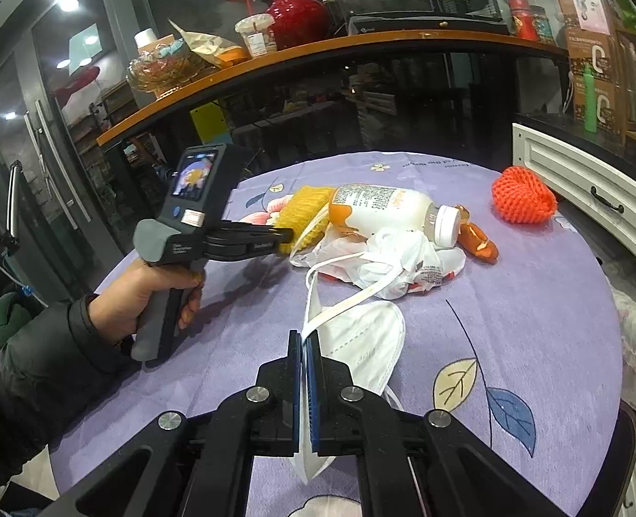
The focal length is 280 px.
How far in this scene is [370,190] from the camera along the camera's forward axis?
0.948 feet

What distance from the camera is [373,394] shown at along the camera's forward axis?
0.263 ft

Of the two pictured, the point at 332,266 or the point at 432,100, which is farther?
the point at 432,100

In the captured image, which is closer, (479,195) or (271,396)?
(271,396)

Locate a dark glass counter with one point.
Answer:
[346, 107]

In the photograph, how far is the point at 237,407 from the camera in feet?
0.234

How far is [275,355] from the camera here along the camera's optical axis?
23.0 centimetres

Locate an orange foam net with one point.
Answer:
(524, 195)

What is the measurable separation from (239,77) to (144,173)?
2.035ft

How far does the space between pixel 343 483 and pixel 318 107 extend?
2008mm

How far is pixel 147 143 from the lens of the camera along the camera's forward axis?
911 millimetres

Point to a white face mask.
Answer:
[360, 337]

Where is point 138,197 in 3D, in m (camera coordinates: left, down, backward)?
(0.516, -0.181, -0.685)

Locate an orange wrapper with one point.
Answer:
(477,241)

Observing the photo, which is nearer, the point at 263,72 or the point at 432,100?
the point at 263,72

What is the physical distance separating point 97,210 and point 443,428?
1.756 m

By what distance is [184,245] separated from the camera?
0.208 metres

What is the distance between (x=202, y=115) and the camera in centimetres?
117.5

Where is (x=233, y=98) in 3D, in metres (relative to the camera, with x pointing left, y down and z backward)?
(0.447, -0.883, -1.319)

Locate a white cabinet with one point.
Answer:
(586,185)

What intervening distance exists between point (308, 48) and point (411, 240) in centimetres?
56.1

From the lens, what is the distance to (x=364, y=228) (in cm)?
29.2
